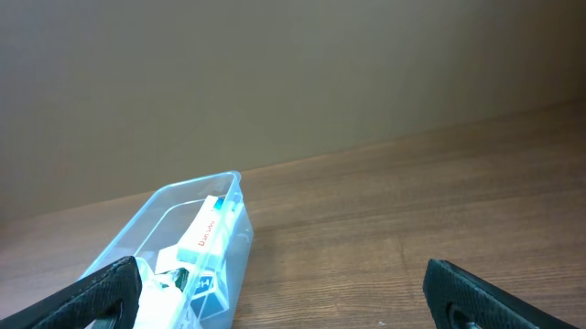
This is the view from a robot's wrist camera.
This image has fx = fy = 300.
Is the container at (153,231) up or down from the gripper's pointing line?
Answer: down
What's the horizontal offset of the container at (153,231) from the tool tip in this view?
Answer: 18.9 cm to the left
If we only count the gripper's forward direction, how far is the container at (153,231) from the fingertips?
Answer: 25.6 cm
